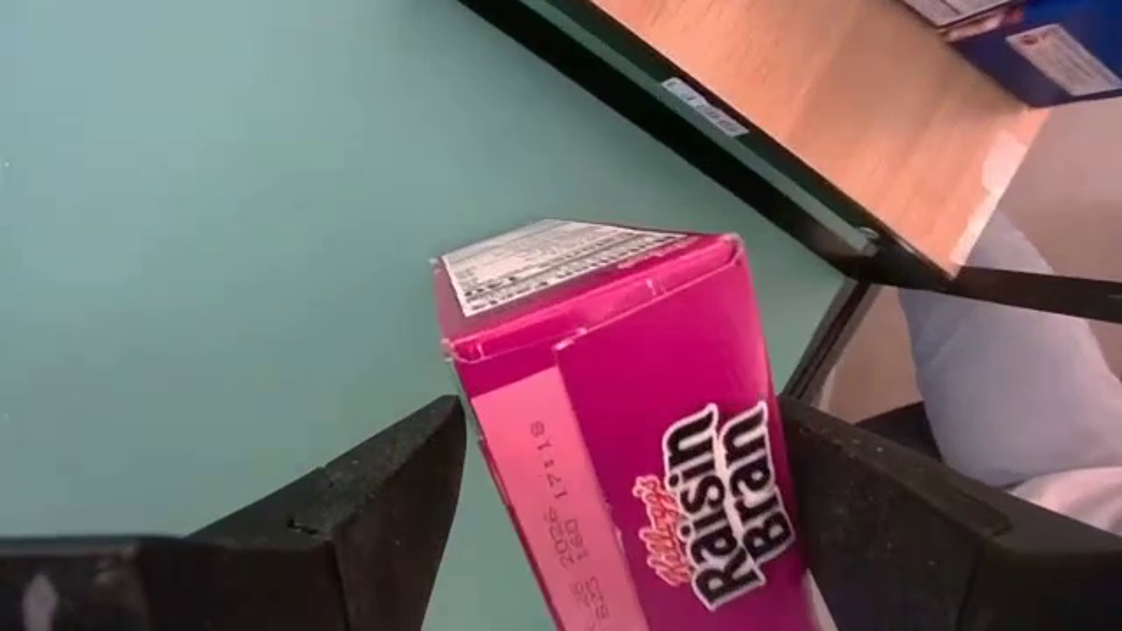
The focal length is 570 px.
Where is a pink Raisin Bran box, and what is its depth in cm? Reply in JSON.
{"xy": [605, 349], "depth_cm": 7.0}
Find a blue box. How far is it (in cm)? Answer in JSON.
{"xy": [1042, 44], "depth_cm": 15.3}
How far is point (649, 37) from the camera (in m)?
0.144
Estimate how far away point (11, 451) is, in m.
0.164
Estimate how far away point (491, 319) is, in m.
0.072
